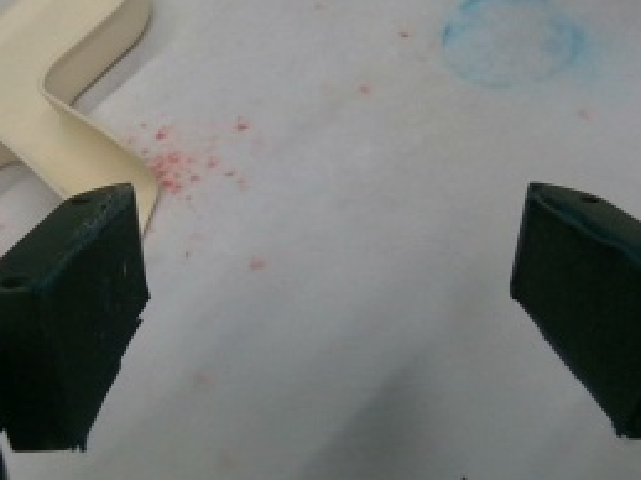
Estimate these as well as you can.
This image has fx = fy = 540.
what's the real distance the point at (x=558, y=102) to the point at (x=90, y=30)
About 0.176 m

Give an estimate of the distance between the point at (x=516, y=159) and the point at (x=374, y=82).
About 0.058 m

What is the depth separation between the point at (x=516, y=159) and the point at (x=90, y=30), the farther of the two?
About 0.049 m

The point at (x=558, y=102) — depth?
About 0.171 m

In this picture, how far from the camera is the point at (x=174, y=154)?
About 0.196 m

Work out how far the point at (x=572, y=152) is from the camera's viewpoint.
About 0.161 m

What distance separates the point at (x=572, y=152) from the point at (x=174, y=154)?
About 0.133 m

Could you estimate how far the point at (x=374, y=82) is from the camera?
About 0.192 m

